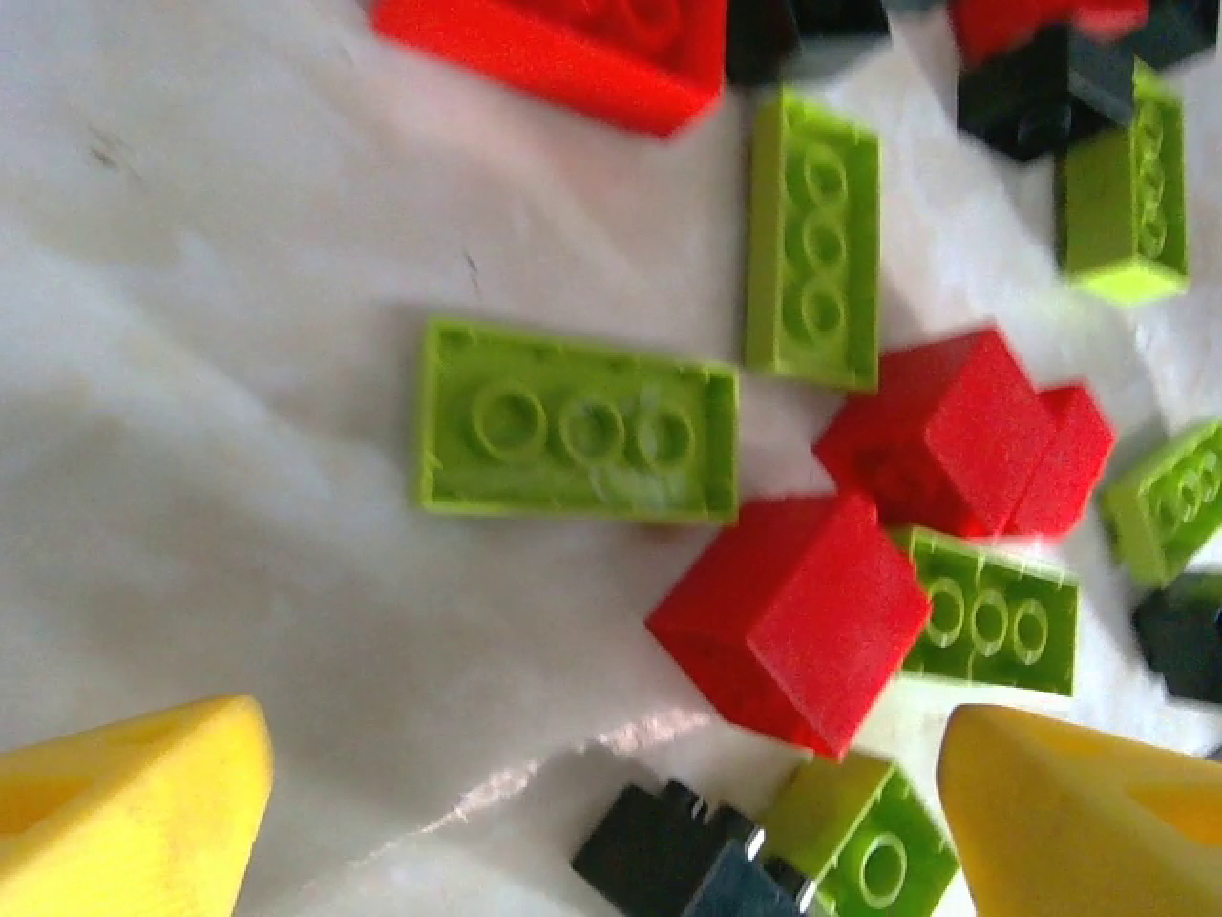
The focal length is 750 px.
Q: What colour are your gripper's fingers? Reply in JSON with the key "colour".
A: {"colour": "yellow"}
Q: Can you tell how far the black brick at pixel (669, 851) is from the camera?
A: 12.9 cm.
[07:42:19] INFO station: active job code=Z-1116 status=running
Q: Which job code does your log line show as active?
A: Z-1116
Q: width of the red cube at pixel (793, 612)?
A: Looks like 4.2 cm.
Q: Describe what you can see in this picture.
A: Toy building bricks in red, lime green and black are scattered over a pale, marbled surface, with two gripper fingers reaching in at the lower corners.
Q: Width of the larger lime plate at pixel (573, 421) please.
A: Probably around 3.1 cm.
